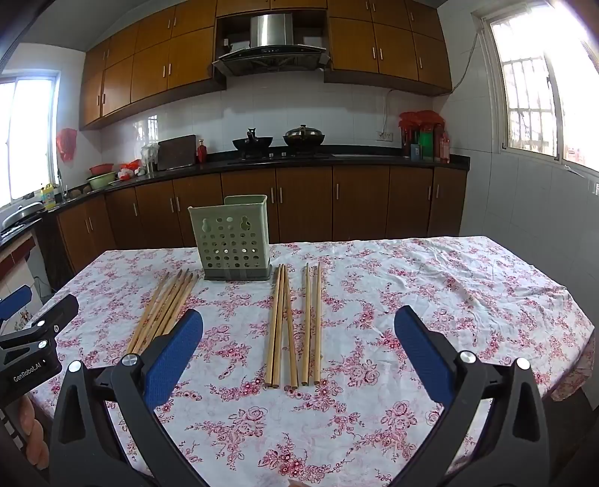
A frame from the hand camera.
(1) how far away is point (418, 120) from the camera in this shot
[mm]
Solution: 1620mm
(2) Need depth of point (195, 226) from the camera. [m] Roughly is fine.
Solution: 0.36m
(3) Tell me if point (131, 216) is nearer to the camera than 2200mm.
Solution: yes
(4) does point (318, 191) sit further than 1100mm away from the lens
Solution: yes
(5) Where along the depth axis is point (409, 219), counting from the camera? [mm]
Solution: 1603mm
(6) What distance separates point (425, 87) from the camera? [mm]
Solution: 1467mm
